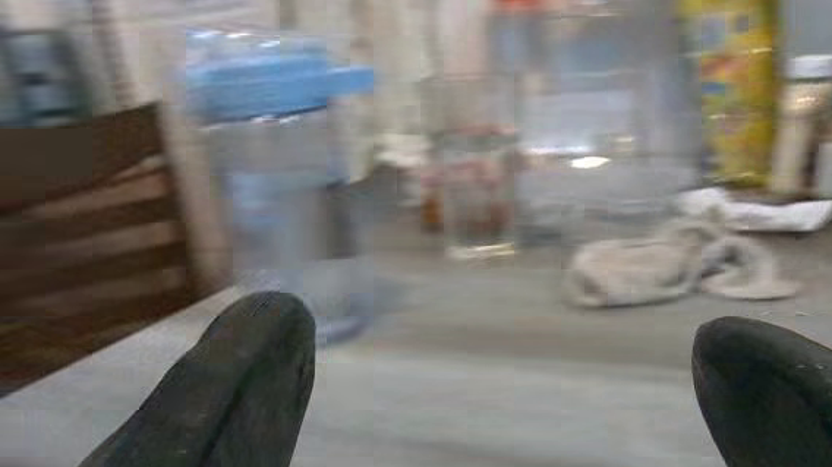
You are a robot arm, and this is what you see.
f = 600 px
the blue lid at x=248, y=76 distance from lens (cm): 31.9
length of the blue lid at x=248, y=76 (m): 0.102
